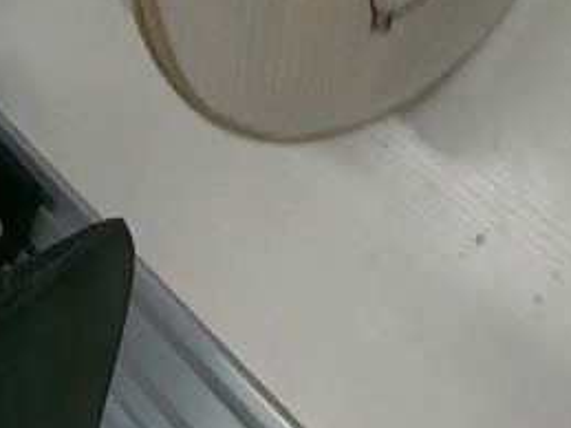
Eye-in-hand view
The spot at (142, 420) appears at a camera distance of 45.0 cm.
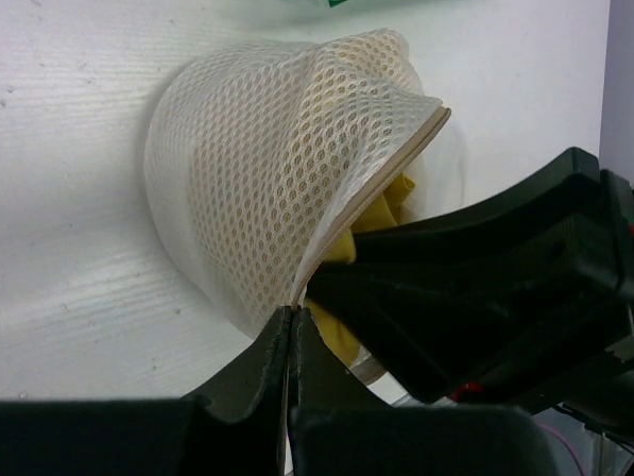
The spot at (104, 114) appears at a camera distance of 21.6 cm.
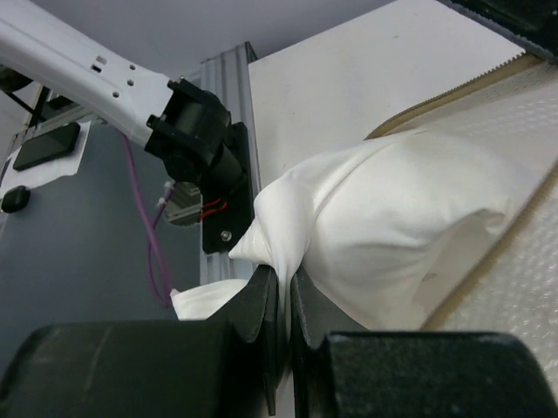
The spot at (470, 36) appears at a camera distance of 44.2 cm.
